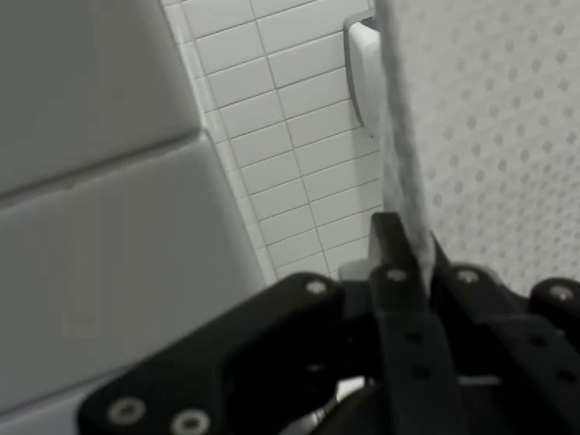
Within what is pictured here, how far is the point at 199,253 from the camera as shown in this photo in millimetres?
190

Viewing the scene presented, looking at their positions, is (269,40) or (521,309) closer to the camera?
(521,309)

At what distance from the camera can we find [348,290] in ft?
0.427

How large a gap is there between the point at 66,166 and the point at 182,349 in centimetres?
9.1

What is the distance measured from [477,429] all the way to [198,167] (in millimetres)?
114

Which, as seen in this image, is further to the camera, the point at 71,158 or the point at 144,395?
the point at 71,158

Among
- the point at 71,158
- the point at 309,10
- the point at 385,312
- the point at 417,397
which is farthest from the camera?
the point at 309,10

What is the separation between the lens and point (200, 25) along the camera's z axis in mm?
1133

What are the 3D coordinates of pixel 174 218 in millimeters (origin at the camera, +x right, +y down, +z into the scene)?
(-37, 0, 182)

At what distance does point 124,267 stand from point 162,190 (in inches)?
1.22

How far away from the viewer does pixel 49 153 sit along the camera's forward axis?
0.546 ft

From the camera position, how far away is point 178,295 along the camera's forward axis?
0.197 metres

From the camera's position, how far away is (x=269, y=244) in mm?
1474

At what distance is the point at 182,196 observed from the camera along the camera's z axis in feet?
0.583

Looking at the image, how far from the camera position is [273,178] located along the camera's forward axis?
4.468 ft

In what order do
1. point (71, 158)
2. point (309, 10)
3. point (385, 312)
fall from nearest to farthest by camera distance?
point (385, 312) → point (71, 158) → point (309, 10)

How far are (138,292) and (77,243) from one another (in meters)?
0.027

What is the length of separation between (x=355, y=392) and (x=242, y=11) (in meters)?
1.132

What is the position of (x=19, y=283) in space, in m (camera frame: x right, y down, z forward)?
(-0.086, 0.021, 0.184)

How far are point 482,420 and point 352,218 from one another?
1403 millimetres

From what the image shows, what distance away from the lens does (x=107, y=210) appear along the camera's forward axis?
0.578 feet

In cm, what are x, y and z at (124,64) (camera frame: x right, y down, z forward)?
(-4.6, -4.2, 15.8)

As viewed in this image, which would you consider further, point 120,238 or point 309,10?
point 309,10
